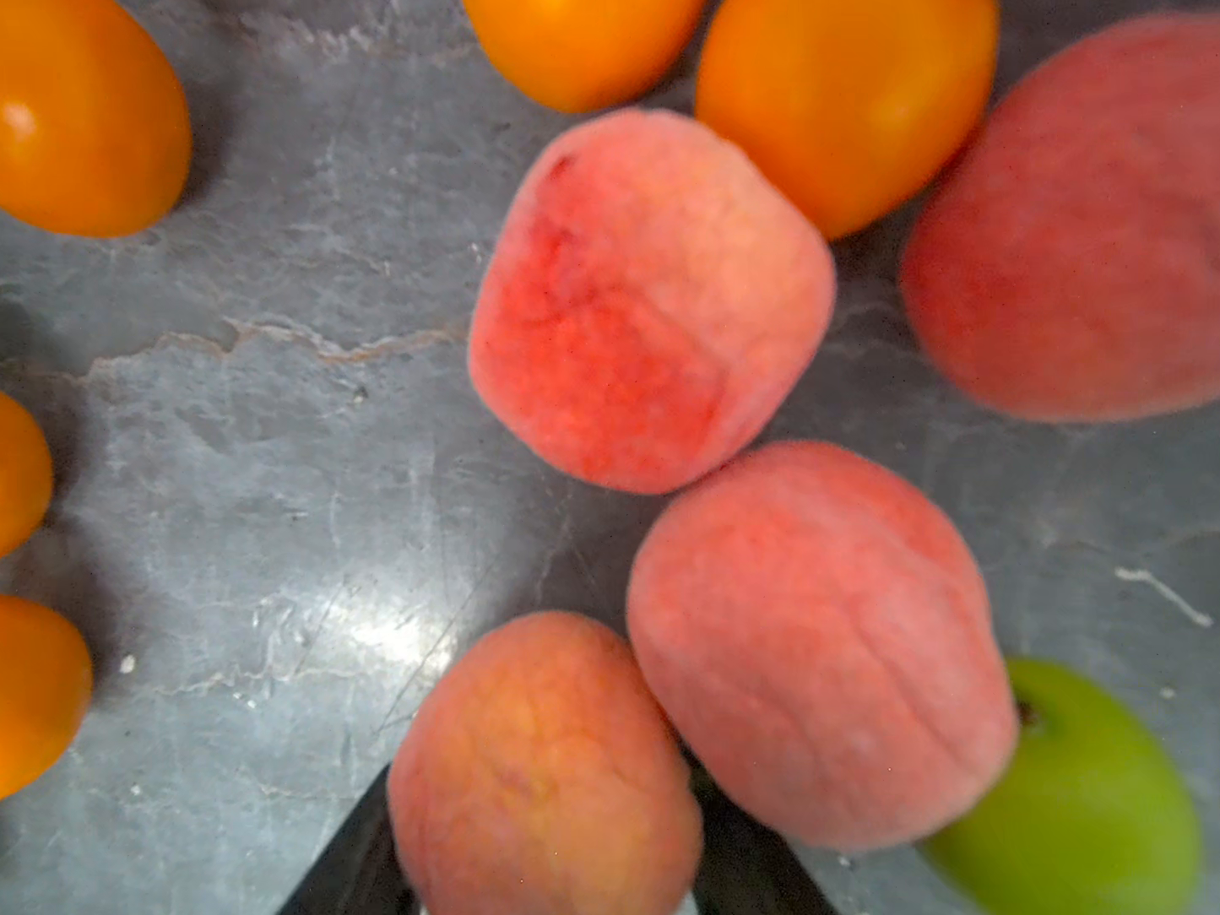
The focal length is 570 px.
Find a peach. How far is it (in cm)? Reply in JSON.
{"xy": [658, 289], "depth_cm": 5.6}
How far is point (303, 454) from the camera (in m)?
0.102
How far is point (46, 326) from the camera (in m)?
0.105
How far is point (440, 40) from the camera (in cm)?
9.1
